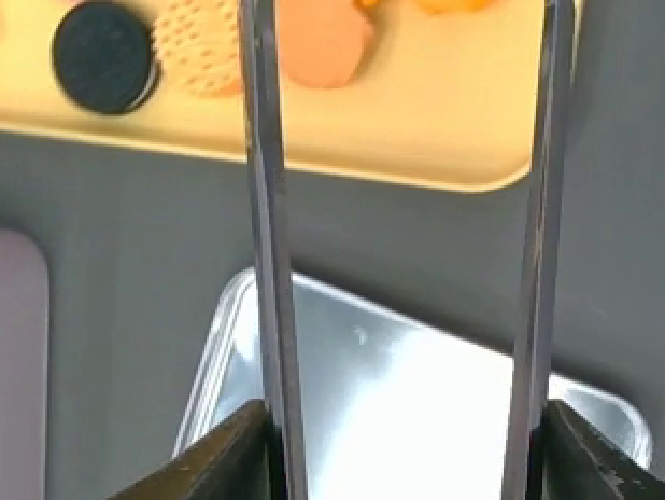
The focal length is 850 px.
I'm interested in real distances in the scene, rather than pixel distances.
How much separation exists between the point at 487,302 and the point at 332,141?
9.0cm

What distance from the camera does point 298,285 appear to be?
356 mm

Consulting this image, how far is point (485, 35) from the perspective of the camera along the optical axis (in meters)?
0.325

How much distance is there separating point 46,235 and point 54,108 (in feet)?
0.184

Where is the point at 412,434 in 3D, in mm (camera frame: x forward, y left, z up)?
(346, -33, -77)

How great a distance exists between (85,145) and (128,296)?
68 millimetres

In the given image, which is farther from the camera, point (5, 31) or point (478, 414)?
point (5, 31)

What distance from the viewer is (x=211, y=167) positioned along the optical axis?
0.367 m

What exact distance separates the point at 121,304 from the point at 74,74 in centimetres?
9.9

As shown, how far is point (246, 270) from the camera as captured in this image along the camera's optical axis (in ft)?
1.189

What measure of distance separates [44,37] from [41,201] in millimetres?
71

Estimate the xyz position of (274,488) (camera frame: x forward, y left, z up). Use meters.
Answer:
(0.137, 0.009, -0.039)

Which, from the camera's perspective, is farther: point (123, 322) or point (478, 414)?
point (123, 322)

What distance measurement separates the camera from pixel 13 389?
37.2 cm

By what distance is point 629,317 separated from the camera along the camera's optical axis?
0.316 metres

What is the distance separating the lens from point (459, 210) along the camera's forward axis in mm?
335

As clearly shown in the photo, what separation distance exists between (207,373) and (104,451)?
0.215ft

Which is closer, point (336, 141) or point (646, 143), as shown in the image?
point (646, 143)

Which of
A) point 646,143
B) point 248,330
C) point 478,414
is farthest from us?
point 248,330

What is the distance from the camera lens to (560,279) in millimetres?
324

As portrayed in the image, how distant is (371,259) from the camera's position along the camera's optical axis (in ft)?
1.139

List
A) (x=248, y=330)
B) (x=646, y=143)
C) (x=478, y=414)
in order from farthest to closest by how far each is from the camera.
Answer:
(x=248, y=330)
(x=478, y=414)
(x=646, y=143)

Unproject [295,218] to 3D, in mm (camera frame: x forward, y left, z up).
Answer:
(356, 14, 13)
